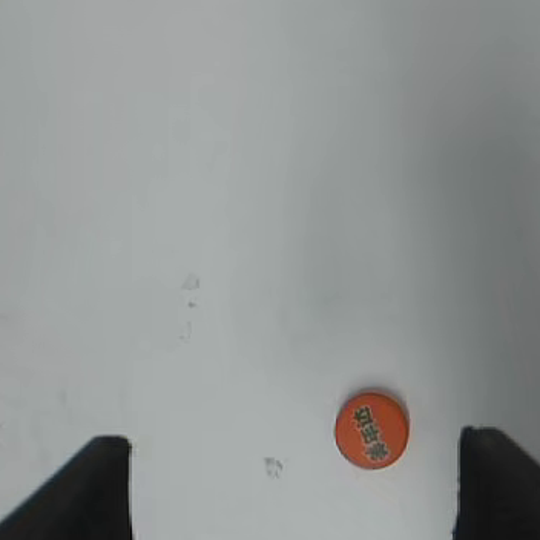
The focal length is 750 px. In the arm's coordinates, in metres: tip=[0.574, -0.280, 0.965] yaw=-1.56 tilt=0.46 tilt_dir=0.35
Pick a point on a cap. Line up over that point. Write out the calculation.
Cap: at (372, 430)
Spot straight below the gripper: (357, 404)
Error right in the image ~ 0.005 m
Error up in the image ~ -0.010 m
Image right, in the arm's axes = (cos(yaw), sin(yaw)) = (cos(-1.56), sin(-1.56)) = (0.011, -1.000)
Image up, in the arm's axes = (-sin(yaw), cos(yaw)) = (1.000, 0.011)
Move = error right * image right + error up * image up = 0.005 * (0.011, -1.000) + (-0.010) * (1.000, 0.011) = (-0.010, -0.005) m
Target = tip + move = (0.574, -0.280) + (-0.010, -0.005) = (0.564, -0.285) m
Length of the move = sqrt((-0.010)**2 + (-0.005)**2) = 0.011 m
Lined up before moving (within 0.02 m)? 0.011 < 0.02, so yes
